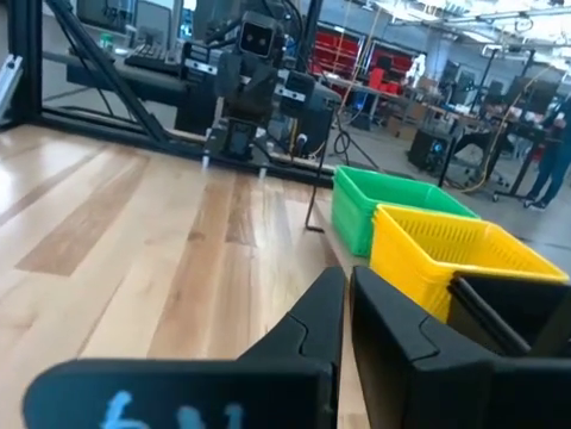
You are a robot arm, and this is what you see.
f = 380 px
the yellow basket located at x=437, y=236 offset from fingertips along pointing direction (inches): 12.1
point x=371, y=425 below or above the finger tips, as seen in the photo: below
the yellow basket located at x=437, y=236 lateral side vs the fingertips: right
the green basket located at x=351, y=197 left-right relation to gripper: right
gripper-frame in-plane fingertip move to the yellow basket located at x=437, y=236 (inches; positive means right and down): 5.2, 4.7
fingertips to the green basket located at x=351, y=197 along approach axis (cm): 35.8
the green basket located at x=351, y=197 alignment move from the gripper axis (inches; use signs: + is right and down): 1.4, 3.5
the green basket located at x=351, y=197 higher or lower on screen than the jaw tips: higher
